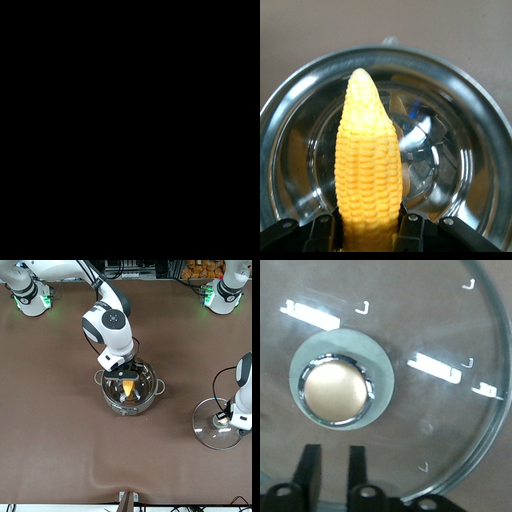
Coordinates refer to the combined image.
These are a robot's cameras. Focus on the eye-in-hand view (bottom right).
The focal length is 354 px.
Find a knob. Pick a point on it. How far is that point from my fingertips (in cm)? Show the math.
Where the fingertips would meet: pixel (333, 479), depth ≈ 16.4 cm
Knob: pixel (338, 389), depth ≈ 21.0 cm
Ahead = object depth - fingertip depth = 21.0 - 16.4 = 4.6 cm
Right of the fingertips ≈ 0.0 cm
Down from the fingertips ≈ -3.6 cm
Total distance = √(ahead² + right² + down²) = √(4.6² + 0.0² + (-3.6)²) = 5.8 cm
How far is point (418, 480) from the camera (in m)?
0.28
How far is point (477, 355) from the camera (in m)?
0.26
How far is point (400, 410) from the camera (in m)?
0.27
